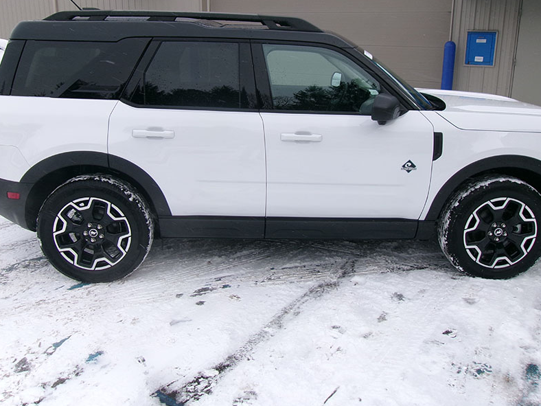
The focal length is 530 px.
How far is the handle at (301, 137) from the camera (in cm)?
335.6
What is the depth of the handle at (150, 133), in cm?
331.8
